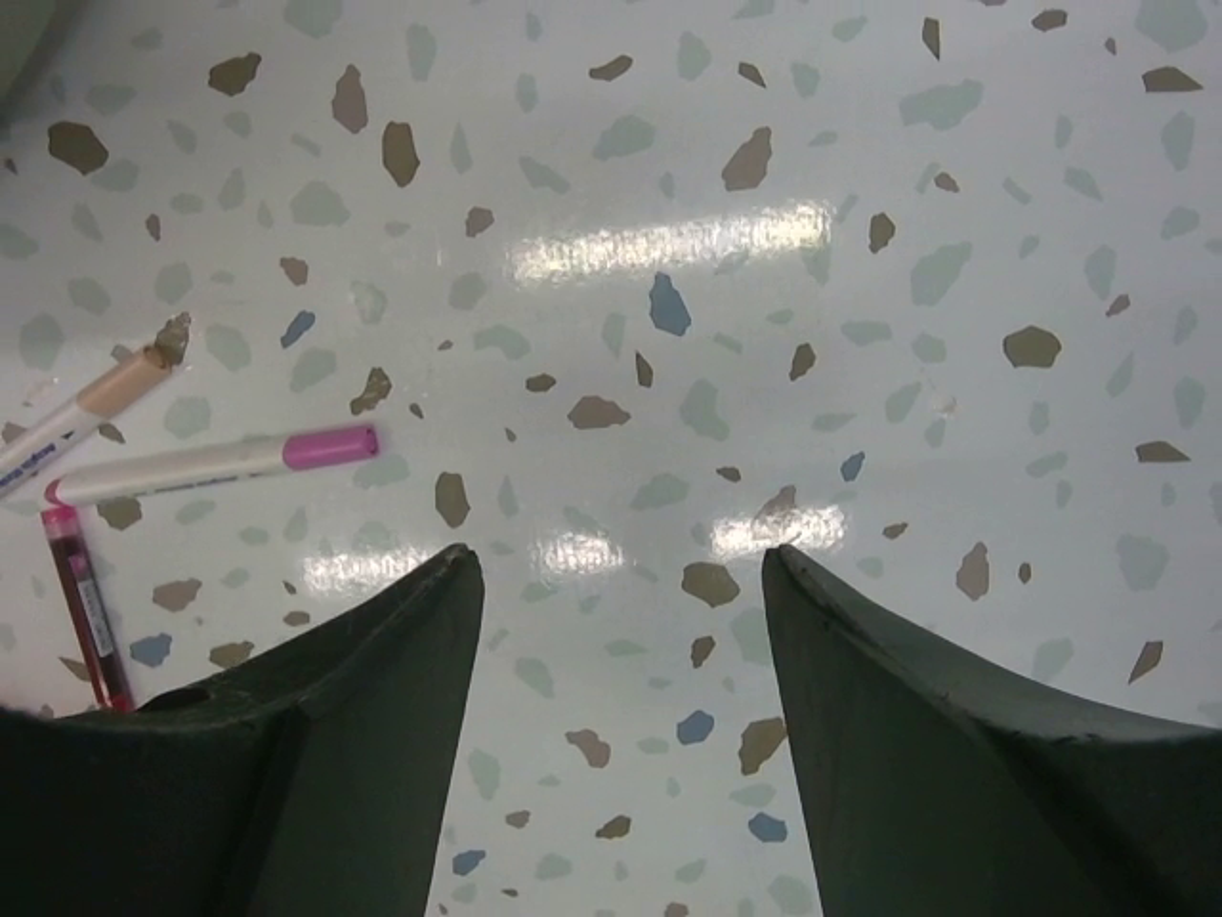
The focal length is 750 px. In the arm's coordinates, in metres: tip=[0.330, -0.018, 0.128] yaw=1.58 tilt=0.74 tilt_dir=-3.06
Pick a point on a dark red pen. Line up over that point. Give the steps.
Dark red pen: pixel (62, 524)
Going straight down, the gripper lands at: (642, 475)
Offset right in the picture: about -0.216 m
Offset up in the picture: about -0.021 m
Picture right, in the arm's axes = (cos(yaw), sin(yaw)) = (cos(1.58), sin(1.58)) = (-0.009, 1.000)
Picture up, in the arm's axes = (-sin(yaw), cos(yaw)) = (-1.000, -0.009)
Move = offset right * picture right + offset up * picture up = -0.216 * (-0.009, 1.000) + (-0.021) * (-1.000, -0.009) = (0.023, -0.216) m
Goal = tip + move = (0.330, -0.018) + (0.023, -0.216) = (0.353, -0.234) m
Distance to move = sqrt(0.023^2 + (-0.216)^2) = 0.217 m
Lined up already (within 0.02 m)? 0.217 >= 0.02, so no
